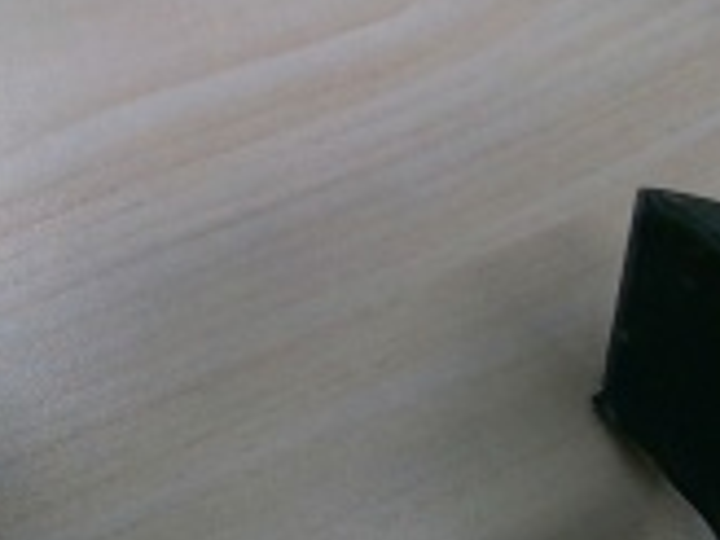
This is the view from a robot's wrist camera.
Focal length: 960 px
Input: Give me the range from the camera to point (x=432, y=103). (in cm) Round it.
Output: Approximately 13 centimeters
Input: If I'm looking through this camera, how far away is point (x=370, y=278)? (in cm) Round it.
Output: Approximately 12 centimeters
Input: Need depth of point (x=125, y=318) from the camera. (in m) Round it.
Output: Approximately 0.11 meters
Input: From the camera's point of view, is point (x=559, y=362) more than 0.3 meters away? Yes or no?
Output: No
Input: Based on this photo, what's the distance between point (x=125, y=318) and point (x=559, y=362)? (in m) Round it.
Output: Approximately 0.05 meters
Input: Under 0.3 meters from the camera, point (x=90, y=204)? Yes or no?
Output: Yes
